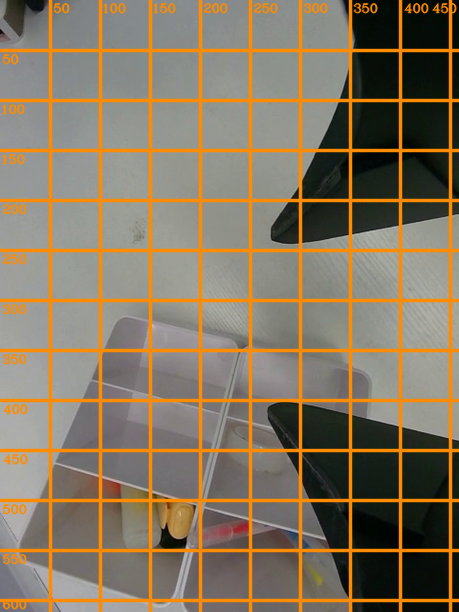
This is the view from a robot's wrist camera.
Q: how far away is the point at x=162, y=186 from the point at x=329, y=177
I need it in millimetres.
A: 289 mm
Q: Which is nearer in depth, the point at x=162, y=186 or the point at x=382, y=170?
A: the point at x=382, y=170
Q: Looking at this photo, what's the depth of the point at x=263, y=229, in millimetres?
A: 340 mm
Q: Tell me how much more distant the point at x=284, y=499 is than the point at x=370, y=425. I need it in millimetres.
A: 120 mm
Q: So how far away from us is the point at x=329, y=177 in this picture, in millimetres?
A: 86 mm
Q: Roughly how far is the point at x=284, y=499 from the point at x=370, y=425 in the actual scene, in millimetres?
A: 148 mm
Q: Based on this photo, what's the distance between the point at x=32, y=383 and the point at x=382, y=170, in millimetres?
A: 364 mm
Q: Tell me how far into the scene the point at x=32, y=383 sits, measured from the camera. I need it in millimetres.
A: 348 mm
